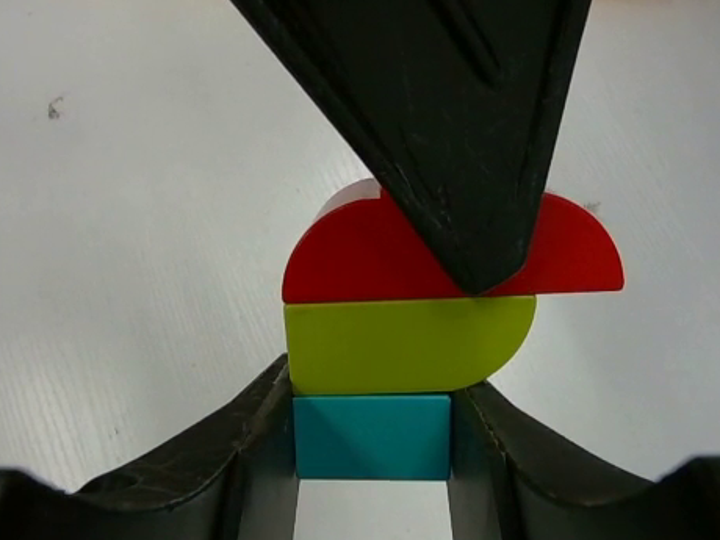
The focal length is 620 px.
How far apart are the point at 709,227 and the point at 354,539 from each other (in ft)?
0.970

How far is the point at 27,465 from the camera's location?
0.333m

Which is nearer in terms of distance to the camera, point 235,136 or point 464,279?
point 464,279

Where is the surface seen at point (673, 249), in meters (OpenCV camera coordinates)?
(0.201, -0.013, 0.389)

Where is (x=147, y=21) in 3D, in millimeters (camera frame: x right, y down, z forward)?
(-147, -173, 433)

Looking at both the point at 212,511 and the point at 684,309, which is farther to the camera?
the point at 684,309

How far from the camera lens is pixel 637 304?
37.6cm

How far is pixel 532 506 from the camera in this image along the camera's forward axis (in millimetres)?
61

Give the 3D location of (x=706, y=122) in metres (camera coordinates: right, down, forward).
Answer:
(0.240, -0.102, 0.421)

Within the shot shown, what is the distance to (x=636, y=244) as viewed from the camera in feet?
1.276

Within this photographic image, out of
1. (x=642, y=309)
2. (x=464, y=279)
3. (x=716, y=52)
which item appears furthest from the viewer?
(x=716, y=52)

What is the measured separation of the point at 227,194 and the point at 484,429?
321 mm

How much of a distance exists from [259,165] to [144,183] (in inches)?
2.85

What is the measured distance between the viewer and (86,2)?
0.436m

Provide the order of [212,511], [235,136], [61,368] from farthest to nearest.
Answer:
[235,136] → [61,368] → [212,511]

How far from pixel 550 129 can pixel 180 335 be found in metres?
0.303

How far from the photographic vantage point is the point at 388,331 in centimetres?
11.8

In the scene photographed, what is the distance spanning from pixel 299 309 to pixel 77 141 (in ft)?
1.121

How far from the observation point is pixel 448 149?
3.76 inches

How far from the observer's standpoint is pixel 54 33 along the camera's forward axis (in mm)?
426

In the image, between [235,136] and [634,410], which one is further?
[235,136]

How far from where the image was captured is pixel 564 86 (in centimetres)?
9.1

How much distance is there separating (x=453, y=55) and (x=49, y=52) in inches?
16.47
